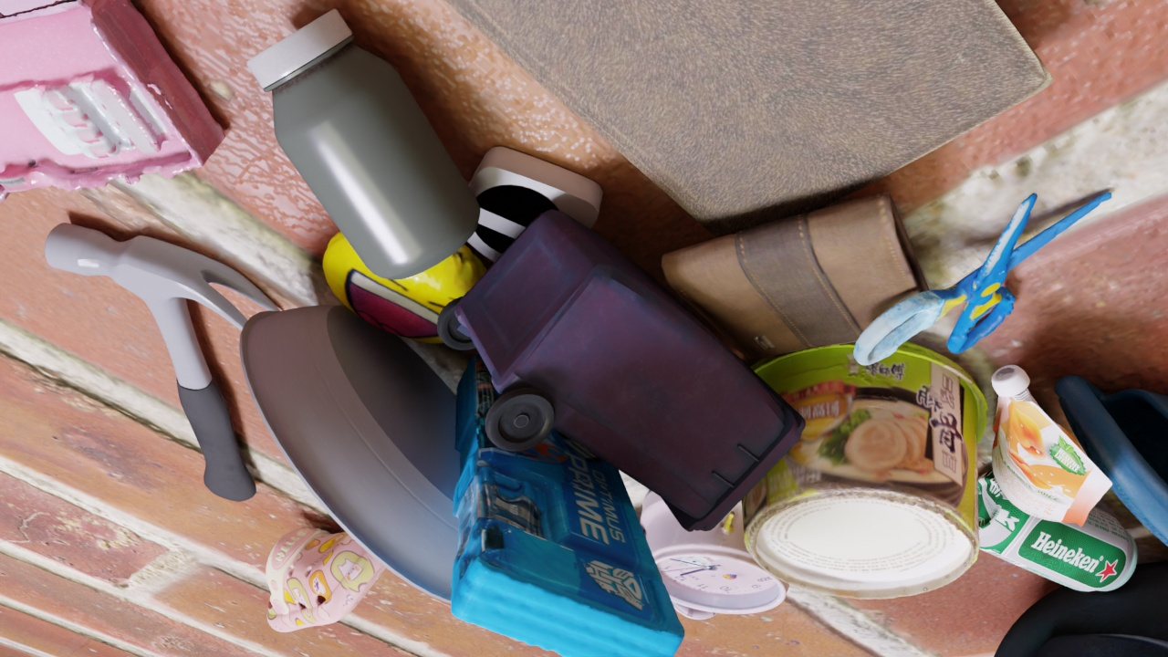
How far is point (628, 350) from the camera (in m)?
0.364
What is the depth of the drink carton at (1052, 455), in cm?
42.6
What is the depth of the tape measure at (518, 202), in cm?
41.6
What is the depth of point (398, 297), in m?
0.432
